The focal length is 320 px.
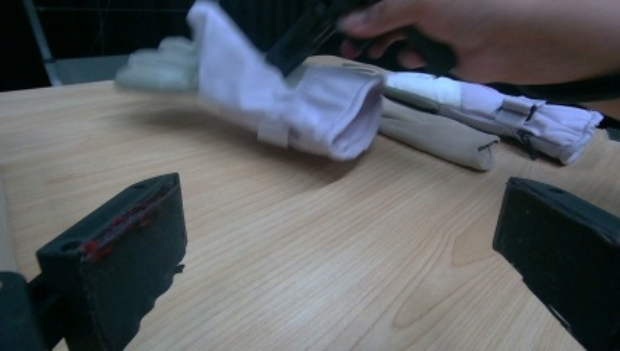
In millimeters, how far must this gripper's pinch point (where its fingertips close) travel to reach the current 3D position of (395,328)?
76

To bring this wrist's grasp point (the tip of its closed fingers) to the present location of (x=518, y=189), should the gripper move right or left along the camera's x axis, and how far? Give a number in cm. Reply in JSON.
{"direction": "right", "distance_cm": 4.3}

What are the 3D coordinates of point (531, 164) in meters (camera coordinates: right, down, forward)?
(0.211, -0.011, 0.300)

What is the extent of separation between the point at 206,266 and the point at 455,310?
0.128 metres

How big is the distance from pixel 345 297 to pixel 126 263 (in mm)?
117

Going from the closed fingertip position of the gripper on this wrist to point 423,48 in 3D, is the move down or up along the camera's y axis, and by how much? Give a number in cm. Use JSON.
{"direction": "up", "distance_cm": 9.9}

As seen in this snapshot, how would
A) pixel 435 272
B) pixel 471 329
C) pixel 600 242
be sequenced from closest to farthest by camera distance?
pixel 600 242, pixel 471 329, pixel 435 272

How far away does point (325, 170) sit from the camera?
26.4 cm

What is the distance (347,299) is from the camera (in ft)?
0.517

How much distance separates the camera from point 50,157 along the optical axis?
9.92 inches

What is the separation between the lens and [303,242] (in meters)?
0.190

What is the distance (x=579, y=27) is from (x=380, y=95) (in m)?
0.132

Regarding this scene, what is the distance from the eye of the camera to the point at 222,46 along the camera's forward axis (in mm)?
268

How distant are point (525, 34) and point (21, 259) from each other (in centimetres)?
31.2

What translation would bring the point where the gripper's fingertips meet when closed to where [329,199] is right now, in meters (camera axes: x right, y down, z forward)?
(0.004, 0.010, 0.115)

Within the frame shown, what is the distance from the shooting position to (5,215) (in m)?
0.185

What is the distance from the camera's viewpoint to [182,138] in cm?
29.6

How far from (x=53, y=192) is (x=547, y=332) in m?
0.301

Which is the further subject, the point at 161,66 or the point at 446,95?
the point at 446,95

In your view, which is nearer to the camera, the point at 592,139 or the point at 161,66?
the point at 161,66

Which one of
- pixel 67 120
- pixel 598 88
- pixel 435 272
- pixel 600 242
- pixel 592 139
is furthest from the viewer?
pixel 592 139

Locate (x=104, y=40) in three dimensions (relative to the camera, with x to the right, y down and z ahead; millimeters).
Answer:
(-680, -449, 1041)

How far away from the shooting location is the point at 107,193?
0.217 meters

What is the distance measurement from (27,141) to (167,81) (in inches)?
5.11

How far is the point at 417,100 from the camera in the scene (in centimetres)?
37.5

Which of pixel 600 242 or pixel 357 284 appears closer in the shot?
pixel 600 242

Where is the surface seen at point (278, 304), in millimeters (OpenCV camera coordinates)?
(-15, 62, 152)
